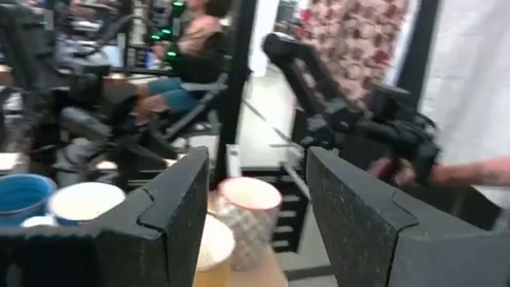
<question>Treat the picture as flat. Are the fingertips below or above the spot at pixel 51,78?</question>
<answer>below</answer>
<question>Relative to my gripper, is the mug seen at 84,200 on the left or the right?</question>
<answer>left</answer>
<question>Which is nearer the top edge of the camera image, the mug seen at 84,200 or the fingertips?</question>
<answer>the fingertips</answer>
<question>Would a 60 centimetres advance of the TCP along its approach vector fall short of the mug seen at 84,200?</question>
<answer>no</answer>
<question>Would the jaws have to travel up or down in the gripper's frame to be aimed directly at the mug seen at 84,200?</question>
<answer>down</answer>
